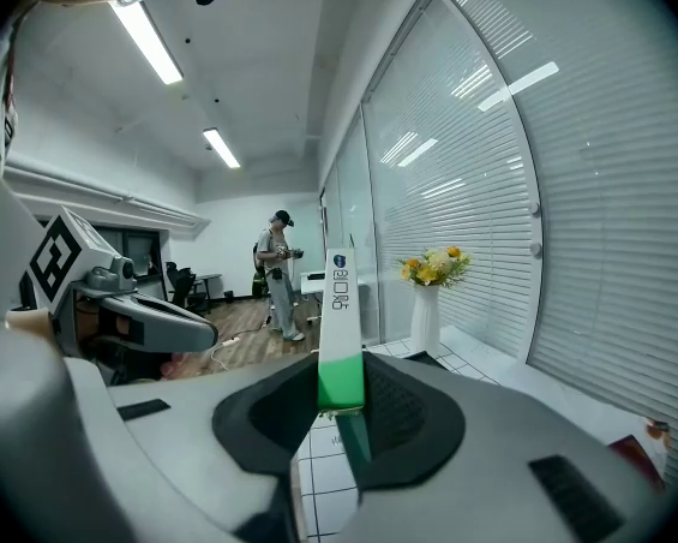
1. Between the person seen at (x=277, y=270) and the spot at pixel (x=484, y=204), which is at greater depth?
The person seen at (x=277, y=270), by depth.
2. Tell me how far into the scene the spot at pixel (x=502, y=246) sits, measured from the camera.
Depth: 44.9 cm.
3. Work out how far the spot at pixel (x=304, y=161) is from the camera's viewpoint.
I'd say 398.1 cm.
4. camera distance: the spot at pixel (x=405, y=148) less than the spot at pixel (x=396, y=346)? True or false?
False
5. Of the spot at pixel (x=373, y=249) and the spot at pixel (x=177, y=282), which one is farther from the camera?
The spot at pixel (x=177, y=282) is deeper.
